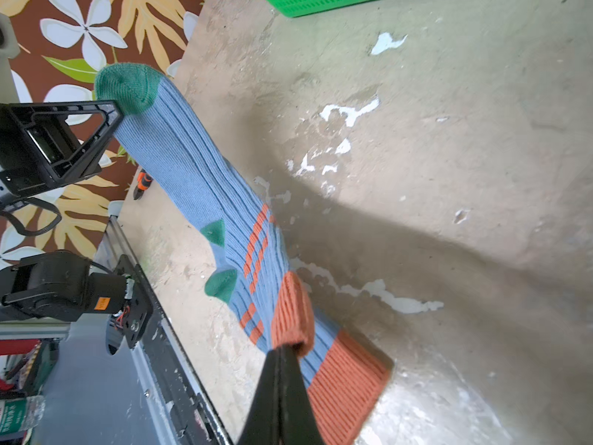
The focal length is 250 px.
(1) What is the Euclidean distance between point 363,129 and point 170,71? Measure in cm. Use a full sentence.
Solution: The distance separating point 363,129 and point 170,71 is roughly 63.3 cm.
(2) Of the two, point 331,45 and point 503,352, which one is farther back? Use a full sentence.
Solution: As for point 331,45 and point 503,352, the farther away is point 331,45.
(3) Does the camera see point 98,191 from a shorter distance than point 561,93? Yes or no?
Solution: no
